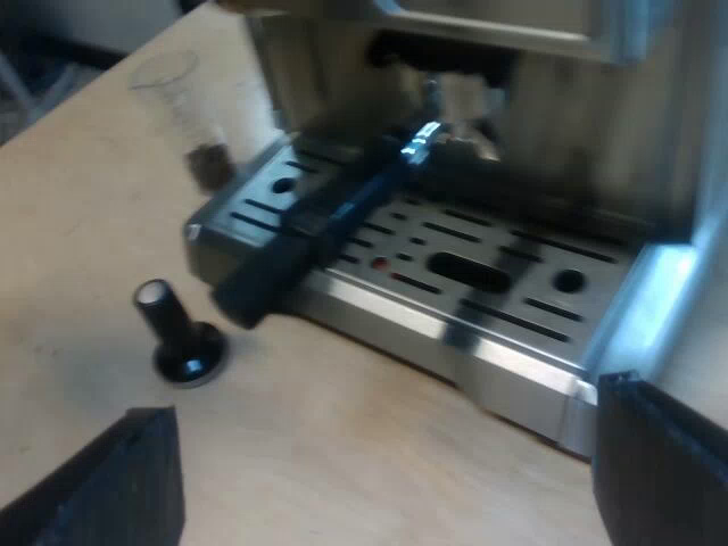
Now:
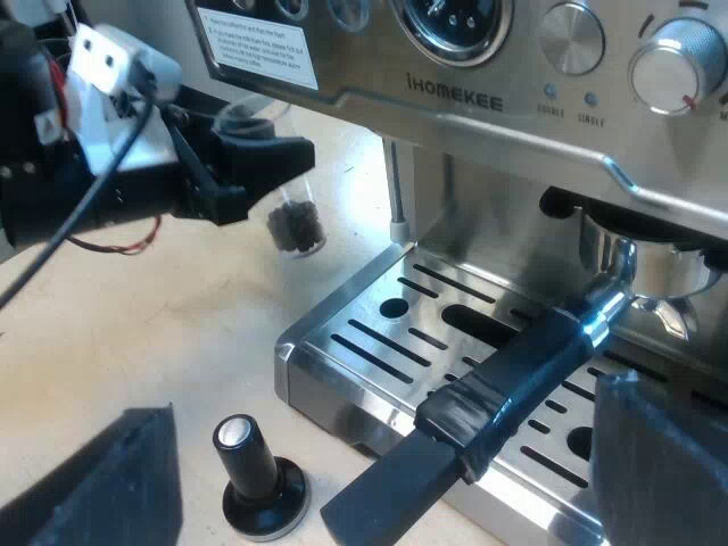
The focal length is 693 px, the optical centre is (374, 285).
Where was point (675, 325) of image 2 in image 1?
[489, 151]
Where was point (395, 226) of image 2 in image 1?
[274, 114]
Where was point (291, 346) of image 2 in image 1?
[198, 226]
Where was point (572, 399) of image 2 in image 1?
[430, 233]
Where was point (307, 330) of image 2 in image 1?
[210, 212]
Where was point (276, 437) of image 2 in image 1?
[195, 307]
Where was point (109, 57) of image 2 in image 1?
out of view
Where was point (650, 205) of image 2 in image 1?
[415, 23]
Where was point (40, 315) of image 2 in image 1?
out of view
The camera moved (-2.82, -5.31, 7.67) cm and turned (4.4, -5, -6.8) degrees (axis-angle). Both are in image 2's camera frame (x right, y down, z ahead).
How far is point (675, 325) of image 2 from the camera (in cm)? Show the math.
Match in image 1: (489, 151)
Lens distortion: small
With the camera's turn undone = (489, 151) rotated by (-4.4, 5, 6.8) degrees = (563, 222)
Disparity in x = 563 − 675 = -112 px
Pixels from centre = 563 − 374 = 189 px
Depth = (focal length × move right − pixels from centre × move ahead) / disparity = (693 × (-2.82) − 189 × 7.67) / (-112) = (-1954.26 − 1449.63) / (-112) = -3403.89 / (-112) = 30.4 cm
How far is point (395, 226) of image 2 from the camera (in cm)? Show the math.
Match in image 1: (274, 114)
Lens distortion: small
With the camera's turn undone = (274, 114) rotated by (-4.4, 5, 6.8) degrees = (353, 164)
Disparity in y = 164 − 226 = -62 px
Pixels from centre = 164 − 285 = -121 px
Depth = (focal length × move down − pixels from centre × move ahead) / disparity = (693 × (-5.31) − (-121) × 7.67) / (-62) = (-3679.83 − (-928.07)) / (-62) = -2751.76 / (-62) = 44.4 cm
